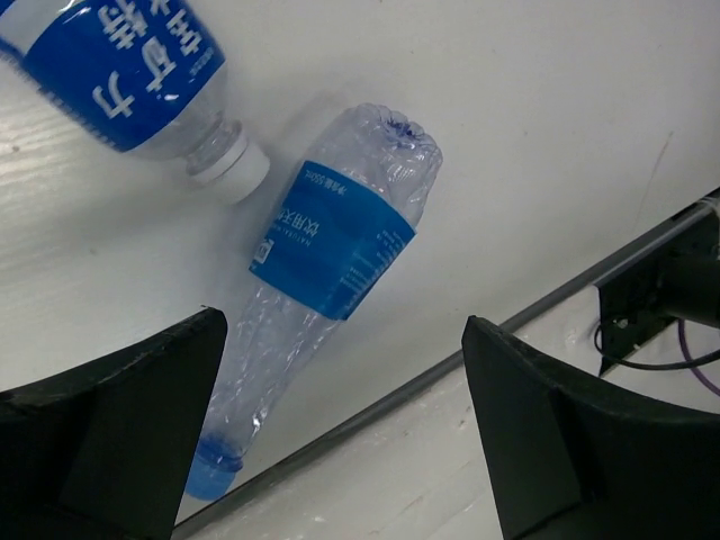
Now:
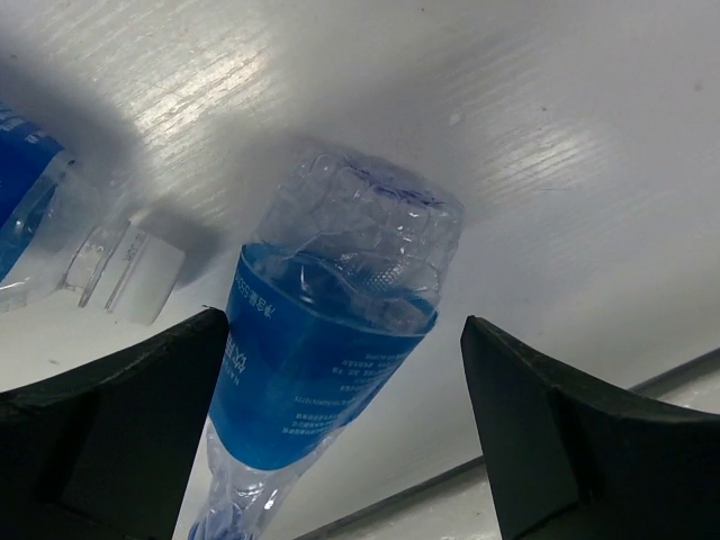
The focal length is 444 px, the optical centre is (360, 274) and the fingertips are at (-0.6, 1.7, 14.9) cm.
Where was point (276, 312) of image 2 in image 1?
[348, 191]
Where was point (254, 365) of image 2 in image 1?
[326, 231]
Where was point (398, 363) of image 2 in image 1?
[400, 250]
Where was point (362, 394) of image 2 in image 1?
[381, 268]
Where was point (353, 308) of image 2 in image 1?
[391, 199]
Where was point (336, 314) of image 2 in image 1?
[388, 200]
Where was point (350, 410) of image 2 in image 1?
[372, 280]
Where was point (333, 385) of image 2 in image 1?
[374, 249]
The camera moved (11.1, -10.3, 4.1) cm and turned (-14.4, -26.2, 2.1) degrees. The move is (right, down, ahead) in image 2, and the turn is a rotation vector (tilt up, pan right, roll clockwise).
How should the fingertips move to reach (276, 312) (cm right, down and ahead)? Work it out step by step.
Same point in image 1: (348, 191)
Lens distortion: small
Without the rotation = (348, 191) rotated by (14.4, 26.2, -2.1) degrees = (568, 46)
Disparity in x = 568 - 276 = 292 px
Pixels from centre = 568 - 360 = 208 px
Depth = (focal length * move right - pixels from centre * move ahead) / disparity = (444 * 11.1 - 208 * 4.1) / 292 = (4928.4 - 852.8) / 292 = 4075.6 / 292 = 14.0 cm
Right of the camera = (x - centre x) * depth / focal length = (276 - 360) * 14.0 / 444 = -2.6 cm
Down from the camera = (y - centre y) * depth / focal length = (312 - 274) * 14.0 / 444 = 1.2 cm
Offset = (right, down, depth) - fingertips = (-2.6, 1.2, 14.0) - (-0.6, 1.7, 14.9) = (-2.0, -0.5, -0.9) cm
Between the fingers? maybe
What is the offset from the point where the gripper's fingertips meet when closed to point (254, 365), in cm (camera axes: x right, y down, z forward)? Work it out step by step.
Same point in image 1: (326, 231)
Lens distortion: small
Without the rotation = (326, 231) rotated by (14.4, 26.2, -2.1) degrees = (539, 100)
Disparity in x = 539 - 254 = 285 px
Pixels from centre = 539 - 360 = 179 px
Depth = (focal length * move right - pixels from centre * move ahead) / disparity = (444 * 11.1 - 179 * 4.1) / 285 = (4928.4 - 733.9) / 285 = 4194.5 / 285 = 14.7 cm
Right of the camera = (x - centre x) * depth / focal length = (254 - 360) * 14.7 / 444 = -3.5 cm
Down from the camera = (y - centre y) * depth / focal length = (365 - 274) * 14.7 / 444 = 3.0 cm
Offset = (right, down, depth) - fingertips = (-3.5, 3.0, 14.7) - (-0.6, 1.7, 14.9) = (-2.9, 1.3, -0.2) cm
Between the fingers? maybe
